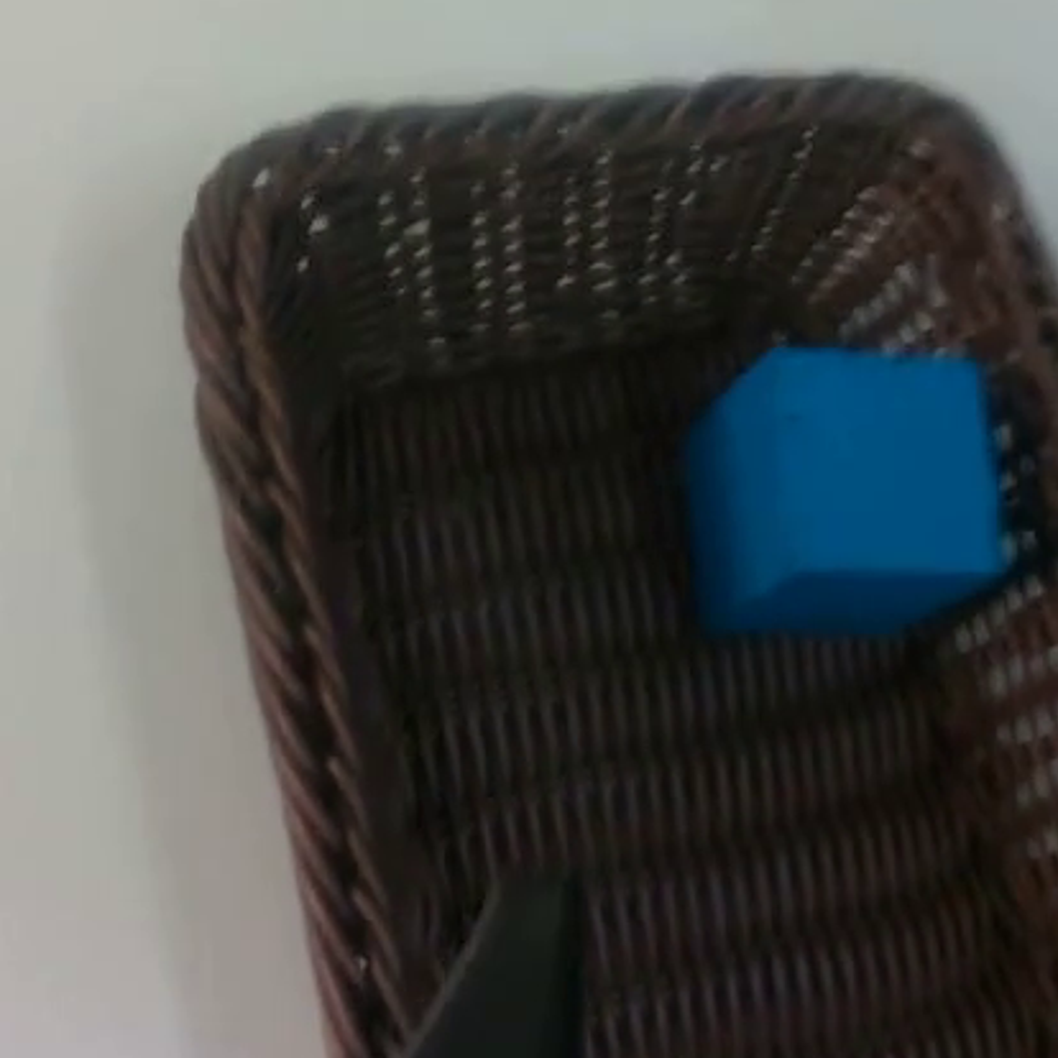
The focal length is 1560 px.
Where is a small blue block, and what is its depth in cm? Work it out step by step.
Position in the image: (842, 471)
Edge pixels: (691, 503), (999, 476)
Apparent span = sqrt((999 - 691)**2 + (503 - 476)**2) = 309 px
Actual span ~ 6.8 cm
Depth = focal length * actual span / apparent span = 1560 * 6.8 / 309 = 34.3 cm
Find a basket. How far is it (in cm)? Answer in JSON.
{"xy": [944, 870], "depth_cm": 36.3}
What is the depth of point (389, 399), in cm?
36.6
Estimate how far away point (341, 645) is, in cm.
28.8
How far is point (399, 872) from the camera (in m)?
0.282
